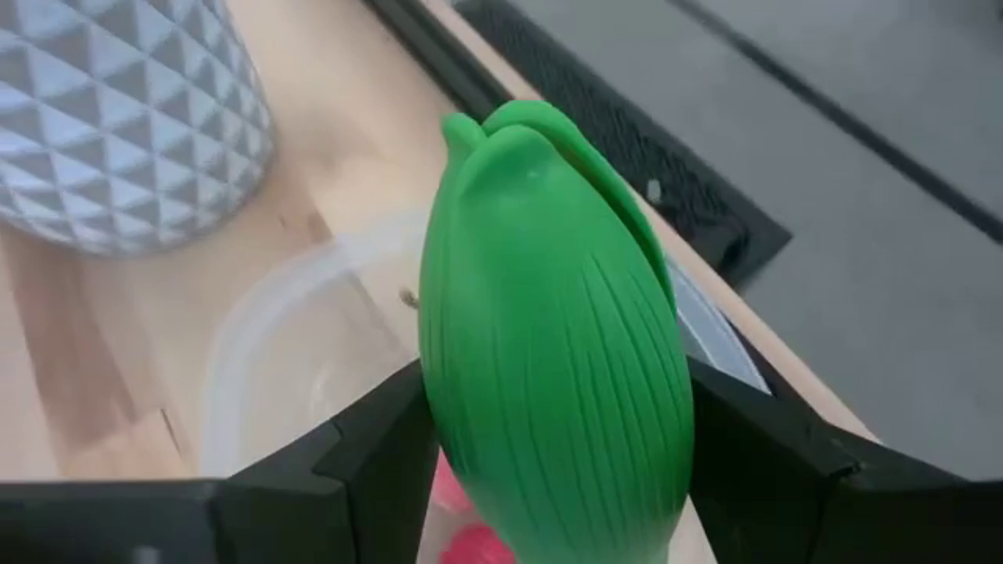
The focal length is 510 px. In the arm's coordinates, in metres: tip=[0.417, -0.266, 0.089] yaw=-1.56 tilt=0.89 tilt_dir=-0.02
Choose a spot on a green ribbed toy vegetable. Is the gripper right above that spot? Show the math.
Green ribbed toy vegetable: at (549, 345)
Where the gripper would land: (552, 372)
Gap right in the picture ≈ -0.006 m
Gap up in the picture ≈ -0.010 m (measured in the arm's xy plane; from this camera angle, the point appears above the landing spot)
Picture right, in the arm's axes = (cos(yaw), sin(yaw)) = (cos(-1.56), sin(-1.56)) = (0.011, -1.000)
Picture up, in the arm's axes = (-sin(yaw), cos(yaw)) = (1.000, 0.011)
Move = gap right · picture right + gap up · picture up = -0.006 · (0.011, -1.000) + (-0.010) · (1.000, 0.011) = (-0.010, 0.006) m
New position = tip + move = (0.417, -0.266) + (-0.010, 0.006) = (0.407, -0.260) m
Length of the move = √((-0.010)² + 0.006²) = 0.012 m
Lined up (within 0.02 m)? 0.012 < 0.02, so yes
